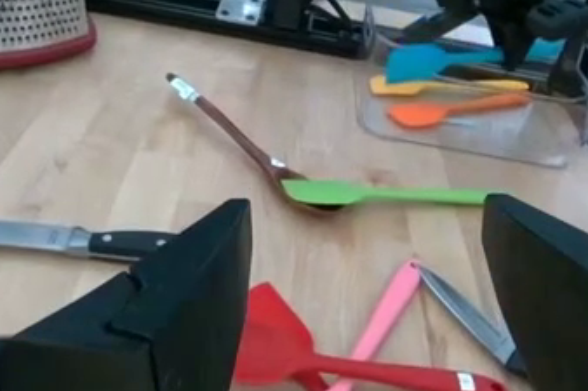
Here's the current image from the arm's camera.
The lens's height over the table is 0.320 m.
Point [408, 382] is 0.016 m above the table.
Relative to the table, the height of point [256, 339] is 0.027 m.
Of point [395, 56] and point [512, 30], point [512, 30] is higher.
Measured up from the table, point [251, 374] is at 0.027 m.
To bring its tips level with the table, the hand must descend 0.245 m.
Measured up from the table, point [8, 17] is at 0.051 m.
